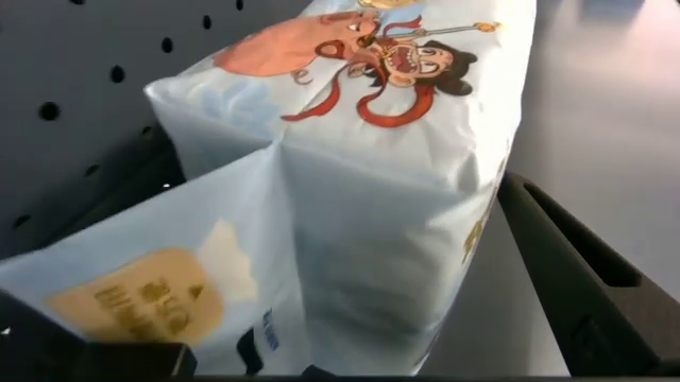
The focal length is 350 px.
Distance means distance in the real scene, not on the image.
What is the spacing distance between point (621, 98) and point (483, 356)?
0.232m

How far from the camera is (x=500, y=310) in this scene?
0.486 feet

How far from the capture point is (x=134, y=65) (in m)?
0.125

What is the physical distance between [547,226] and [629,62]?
292 mm

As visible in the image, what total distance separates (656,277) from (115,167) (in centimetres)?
22.8

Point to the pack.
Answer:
(361,212)

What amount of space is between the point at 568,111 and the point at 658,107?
56 mm

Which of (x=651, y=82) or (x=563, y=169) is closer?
(x=563, y=169)

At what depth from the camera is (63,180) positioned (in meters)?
0.112

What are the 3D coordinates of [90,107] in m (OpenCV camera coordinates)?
(-0.082, -0.030, 0.114)

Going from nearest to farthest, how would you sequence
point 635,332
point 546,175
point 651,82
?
point 635,332 < point 546,175 < point 651,82

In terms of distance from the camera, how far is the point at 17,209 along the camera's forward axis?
102 millimetres

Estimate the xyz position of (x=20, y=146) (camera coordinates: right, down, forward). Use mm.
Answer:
(-92, -15, 100)

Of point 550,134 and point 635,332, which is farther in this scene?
point 550,134

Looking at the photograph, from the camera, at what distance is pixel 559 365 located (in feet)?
0.429

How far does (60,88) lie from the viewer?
105mm

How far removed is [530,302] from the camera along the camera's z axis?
0.149m

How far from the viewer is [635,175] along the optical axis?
0.639ft
